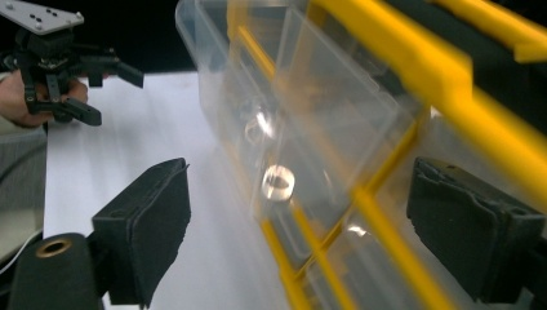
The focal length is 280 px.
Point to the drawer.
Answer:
[303,116]

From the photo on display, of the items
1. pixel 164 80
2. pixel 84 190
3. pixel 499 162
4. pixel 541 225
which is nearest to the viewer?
pixel 541 225

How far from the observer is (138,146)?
1.476 feet

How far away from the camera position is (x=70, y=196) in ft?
1.220

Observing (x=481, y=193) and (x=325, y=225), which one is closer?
(x=481, y=193)

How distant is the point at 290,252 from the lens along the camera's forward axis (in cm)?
33.8

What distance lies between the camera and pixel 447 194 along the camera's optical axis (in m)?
0.077

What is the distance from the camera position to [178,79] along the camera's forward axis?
581mm

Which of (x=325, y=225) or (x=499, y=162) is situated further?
(x=325, y=225)

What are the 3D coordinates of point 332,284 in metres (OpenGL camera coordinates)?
(0.052, -0.115, -0.247)

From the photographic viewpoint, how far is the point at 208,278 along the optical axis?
340mm

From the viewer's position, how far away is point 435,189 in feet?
0.267

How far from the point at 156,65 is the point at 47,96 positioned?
1.103 feet

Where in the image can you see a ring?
(278, 182)

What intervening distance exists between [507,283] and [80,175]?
46.7 centimetres

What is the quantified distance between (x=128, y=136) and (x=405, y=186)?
435 mm

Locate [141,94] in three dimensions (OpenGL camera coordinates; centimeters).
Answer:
(-24.9, 11.3, -52.9)

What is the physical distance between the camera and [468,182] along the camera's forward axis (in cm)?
7.5

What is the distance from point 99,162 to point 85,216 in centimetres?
9.1
